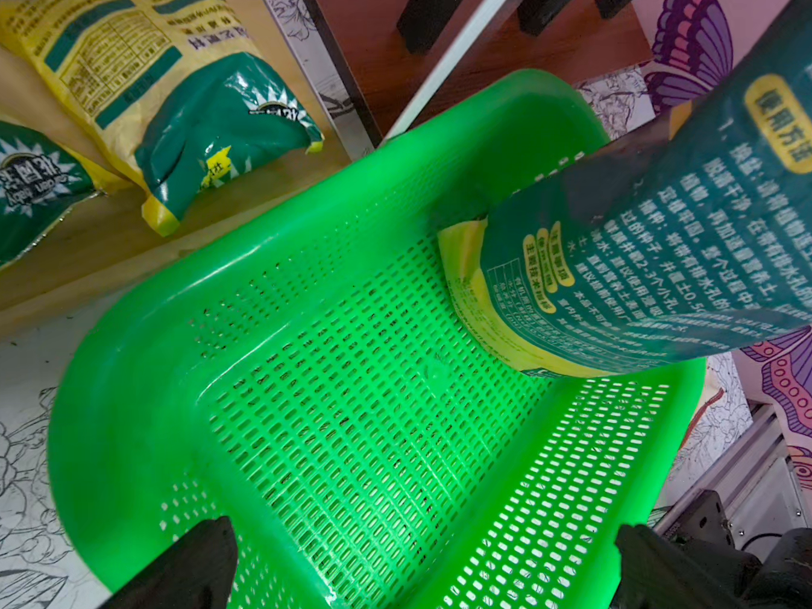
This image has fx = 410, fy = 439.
Looking through the wrist camera, on which side of the gripper would you find the shelf plank at (100, 250): left or right? Answer: left
Poking the shelf plank at (100, 250) so it moves toward the image's vertical centre line: left or right side? Answer: left
